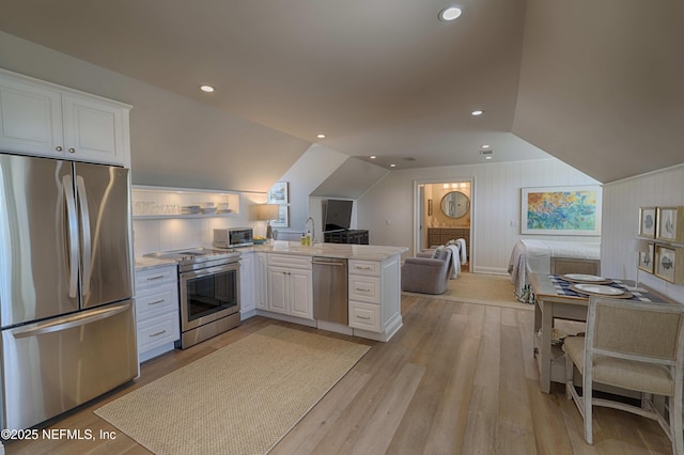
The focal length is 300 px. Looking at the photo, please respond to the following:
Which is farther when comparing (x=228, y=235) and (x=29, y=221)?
(x=228, y=235)

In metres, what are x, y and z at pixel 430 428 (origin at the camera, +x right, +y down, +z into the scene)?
(0.60, 1.36, 2.06)

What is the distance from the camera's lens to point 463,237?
847 centimetres

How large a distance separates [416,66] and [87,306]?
10.2 feet

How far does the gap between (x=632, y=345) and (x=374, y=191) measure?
22.1 feet

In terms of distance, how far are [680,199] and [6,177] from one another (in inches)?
178

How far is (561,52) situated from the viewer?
1794 millimetres

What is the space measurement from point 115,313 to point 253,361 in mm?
1260

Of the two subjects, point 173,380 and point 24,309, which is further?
point 173,380

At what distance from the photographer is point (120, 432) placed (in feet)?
6.76

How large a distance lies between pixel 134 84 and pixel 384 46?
2127 millimetres

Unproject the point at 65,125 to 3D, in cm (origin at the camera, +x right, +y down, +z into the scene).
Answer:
(-202, -75, 223)

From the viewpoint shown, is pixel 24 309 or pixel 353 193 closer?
pixel 24 309

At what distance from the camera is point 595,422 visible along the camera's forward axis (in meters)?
2.13

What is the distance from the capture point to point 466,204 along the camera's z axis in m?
8.52

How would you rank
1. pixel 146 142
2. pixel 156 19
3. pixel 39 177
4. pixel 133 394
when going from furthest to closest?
pixel 146 142, pixel 133 394, pixel 39 177, pixel 156 19

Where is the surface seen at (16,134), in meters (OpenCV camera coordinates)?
(-2.14, -0.62, 2.00)

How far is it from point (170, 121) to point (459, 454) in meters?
3.69

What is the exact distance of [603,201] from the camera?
4082 mm

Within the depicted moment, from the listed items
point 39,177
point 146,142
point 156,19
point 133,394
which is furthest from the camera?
point 146,142

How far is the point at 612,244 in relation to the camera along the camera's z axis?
3619 mm

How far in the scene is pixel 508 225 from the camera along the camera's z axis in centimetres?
673

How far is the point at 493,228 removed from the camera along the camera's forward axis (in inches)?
271
